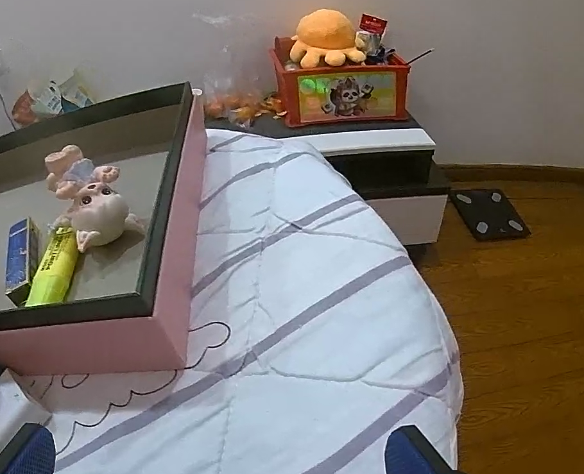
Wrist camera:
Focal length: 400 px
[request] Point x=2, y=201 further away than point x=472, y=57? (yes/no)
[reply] No.
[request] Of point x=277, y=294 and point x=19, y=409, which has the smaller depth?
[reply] Point x=19, y=409.
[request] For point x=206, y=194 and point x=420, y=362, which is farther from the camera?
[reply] Point x=206, y=194.
